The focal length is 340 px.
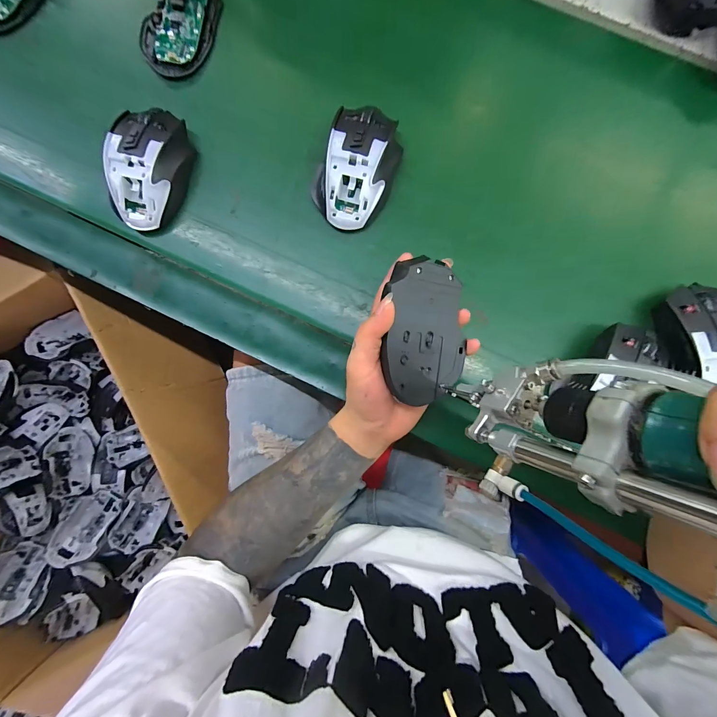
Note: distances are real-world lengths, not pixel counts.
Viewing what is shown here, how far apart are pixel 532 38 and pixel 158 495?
0.80 m

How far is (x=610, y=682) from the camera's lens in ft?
0.76

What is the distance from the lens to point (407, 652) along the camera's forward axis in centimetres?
25.8

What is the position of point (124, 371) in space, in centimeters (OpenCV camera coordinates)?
(-33.1, 2.0, 46.9)

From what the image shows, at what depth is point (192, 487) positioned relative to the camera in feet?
1.63

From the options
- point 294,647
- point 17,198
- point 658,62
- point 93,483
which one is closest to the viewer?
point 294,647

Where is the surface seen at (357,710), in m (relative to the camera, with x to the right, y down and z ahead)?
(-0.001, 0.217, 0.205)

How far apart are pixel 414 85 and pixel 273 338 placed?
0.34m

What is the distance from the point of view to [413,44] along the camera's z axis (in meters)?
0.39

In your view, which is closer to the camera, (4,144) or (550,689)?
(550,689)

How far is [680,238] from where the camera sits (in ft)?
1.24

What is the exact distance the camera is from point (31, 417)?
547mm

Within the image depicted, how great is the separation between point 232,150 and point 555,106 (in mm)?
364

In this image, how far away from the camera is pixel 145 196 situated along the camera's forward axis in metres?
0.33

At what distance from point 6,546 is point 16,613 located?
10.2 centimetres

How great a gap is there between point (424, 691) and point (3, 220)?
21.56 inches

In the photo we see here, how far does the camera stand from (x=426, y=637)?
0.896 ft

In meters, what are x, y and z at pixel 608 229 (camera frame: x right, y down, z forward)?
(0.286, -0.147, 0.408)

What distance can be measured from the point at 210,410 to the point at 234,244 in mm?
316

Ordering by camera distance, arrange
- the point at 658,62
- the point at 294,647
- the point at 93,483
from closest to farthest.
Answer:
1. the point at 294,647
2. the point at 658,62
3. the point at 93,483

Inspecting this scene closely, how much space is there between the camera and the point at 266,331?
0.34m

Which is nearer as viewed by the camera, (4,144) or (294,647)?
(294,647)

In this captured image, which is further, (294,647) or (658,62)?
(658,62)
